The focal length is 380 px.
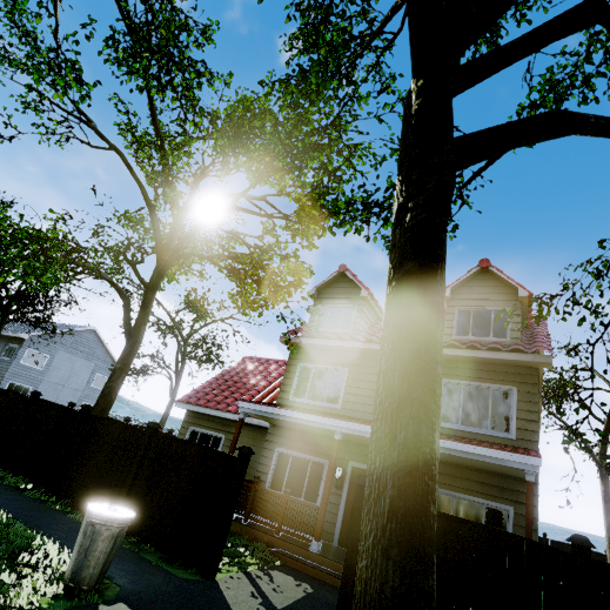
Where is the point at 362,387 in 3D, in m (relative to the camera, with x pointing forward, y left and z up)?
(12.27, -1.90, -2.68)

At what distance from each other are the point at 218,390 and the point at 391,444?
14577 mm

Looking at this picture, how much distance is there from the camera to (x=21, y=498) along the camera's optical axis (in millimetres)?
8622

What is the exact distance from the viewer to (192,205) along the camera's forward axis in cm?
1788

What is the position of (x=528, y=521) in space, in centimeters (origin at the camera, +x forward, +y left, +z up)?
(744, -445, -429)

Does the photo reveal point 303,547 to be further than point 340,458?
No

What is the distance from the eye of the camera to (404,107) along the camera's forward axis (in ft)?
13.7

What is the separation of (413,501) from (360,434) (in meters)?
7.27

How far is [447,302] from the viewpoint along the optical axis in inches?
485

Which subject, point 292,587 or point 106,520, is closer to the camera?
point 106,520

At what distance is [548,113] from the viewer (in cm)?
459

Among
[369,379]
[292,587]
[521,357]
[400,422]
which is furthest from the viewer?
[369,379]

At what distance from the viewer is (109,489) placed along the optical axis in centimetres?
866

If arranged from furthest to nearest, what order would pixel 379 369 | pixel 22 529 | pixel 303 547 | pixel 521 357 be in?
pixel 521 357, pixel 303 547, pixel 22 529, pixel 379 369

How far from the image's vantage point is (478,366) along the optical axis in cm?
1095

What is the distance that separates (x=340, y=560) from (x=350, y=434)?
9.21 feet

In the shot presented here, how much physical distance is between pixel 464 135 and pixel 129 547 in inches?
350

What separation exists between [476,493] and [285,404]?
20.6 ft

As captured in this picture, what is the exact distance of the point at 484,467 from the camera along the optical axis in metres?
9.06

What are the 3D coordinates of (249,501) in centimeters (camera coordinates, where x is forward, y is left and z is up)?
(1029, 149, -537)

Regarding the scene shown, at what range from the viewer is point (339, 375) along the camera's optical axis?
42.4ft

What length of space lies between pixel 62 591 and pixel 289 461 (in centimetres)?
801

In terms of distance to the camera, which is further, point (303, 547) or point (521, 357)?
point (521, 357)
